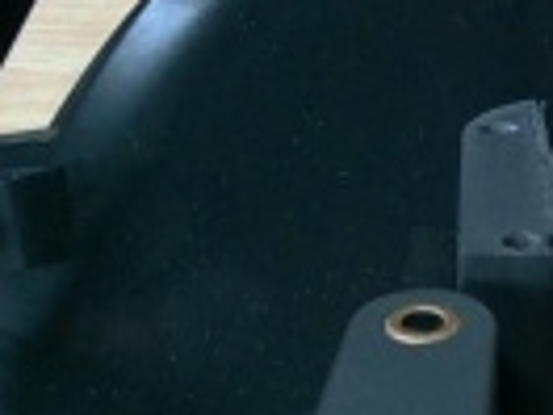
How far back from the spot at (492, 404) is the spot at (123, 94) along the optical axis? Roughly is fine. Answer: 22 centimetres
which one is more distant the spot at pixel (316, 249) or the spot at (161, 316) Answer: the spot at (161, 316)
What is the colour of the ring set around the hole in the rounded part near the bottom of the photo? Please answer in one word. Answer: Gold
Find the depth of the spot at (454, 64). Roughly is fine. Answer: 19 centimetres
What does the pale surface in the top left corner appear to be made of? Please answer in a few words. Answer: Light wood, judging by its grain.
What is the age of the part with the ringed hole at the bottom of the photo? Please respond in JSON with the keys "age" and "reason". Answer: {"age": null, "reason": "The age of the part cannot be determined from the photo."}
